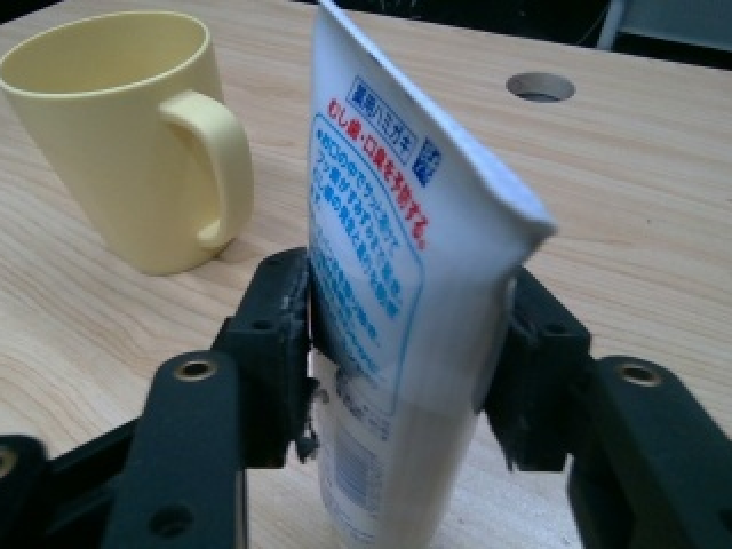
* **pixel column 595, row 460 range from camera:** 0.07 m
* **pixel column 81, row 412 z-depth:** 0.20 m
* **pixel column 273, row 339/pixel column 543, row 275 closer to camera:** pixel column 273, row 339
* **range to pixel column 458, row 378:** 0.07 m
